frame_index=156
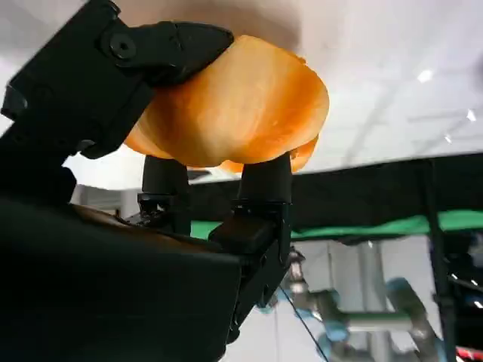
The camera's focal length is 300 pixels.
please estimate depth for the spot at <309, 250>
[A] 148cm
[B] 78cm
A

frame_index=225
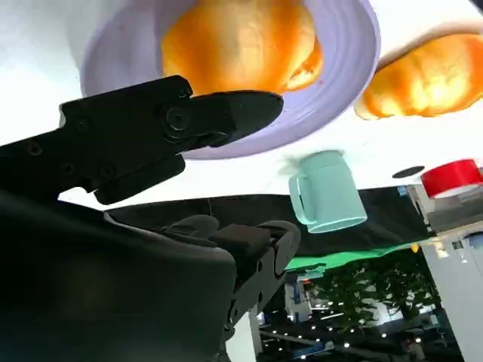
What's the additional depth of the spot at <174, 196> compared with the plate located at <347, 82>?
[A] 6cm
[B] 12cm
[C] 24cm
C

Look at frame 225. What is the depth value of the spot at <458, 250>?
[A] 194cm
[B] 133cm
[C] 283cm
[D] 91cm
A

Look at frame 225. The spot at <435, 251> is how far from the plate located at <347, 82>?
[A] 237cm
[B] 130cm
A

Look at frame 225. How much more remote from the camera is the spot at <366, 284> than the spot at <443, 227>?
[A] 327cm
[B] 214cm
B

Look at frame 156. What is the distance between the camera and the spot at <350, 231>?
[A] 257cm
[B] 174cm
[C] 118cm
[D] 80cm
D

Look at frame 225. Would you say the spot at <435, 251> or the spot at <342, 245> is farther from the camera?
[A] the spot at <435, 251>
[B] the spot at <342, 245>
A

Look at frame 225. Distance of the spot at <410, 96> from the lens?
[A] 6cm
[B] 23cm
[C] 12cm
B

